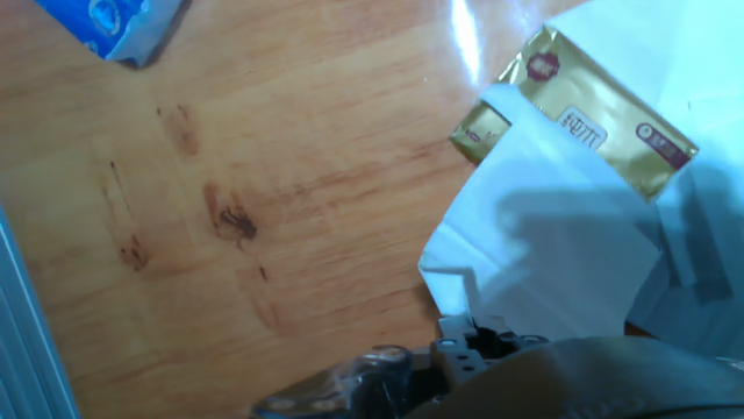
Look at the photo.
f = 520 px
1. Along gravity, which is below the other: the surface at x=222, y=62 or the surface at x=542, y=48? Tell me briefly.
It's the surface at x=222, y=62.
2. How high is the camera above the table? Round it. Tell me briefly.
The camera is at 0.39 m.
